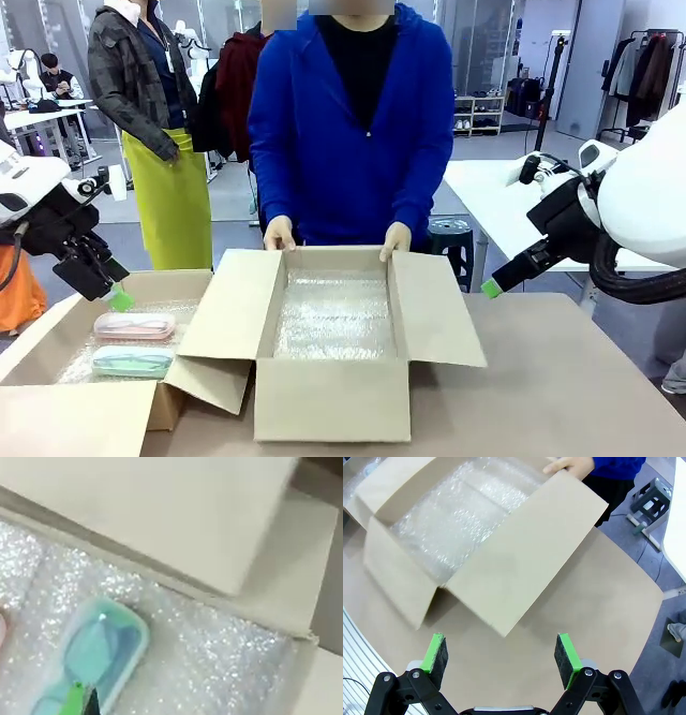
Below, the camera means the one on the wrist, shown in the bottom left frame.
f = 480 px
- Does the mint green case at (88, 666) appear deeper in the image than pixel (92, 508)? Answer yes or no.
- yes
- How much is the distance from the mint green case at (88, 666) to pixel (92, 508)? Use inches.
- about 5.8 in
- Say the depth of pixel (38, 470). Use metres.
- about 0.298 m
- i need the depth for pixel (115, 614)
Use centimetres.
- about 38.7 cm
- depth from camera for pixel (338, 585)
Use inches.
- about 14.8 in
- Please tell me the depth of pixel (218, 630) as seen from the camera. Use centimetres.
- about 38.4 cm
